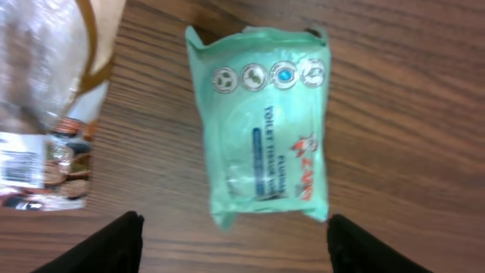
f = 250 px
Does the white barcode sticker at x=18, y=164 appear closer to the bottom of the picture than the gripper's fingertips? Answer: No
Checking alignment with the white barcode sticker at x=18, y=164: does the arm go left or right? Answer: Left
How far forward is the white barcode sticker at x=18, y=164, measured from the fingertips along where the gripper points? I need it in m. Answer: 0.046 meters
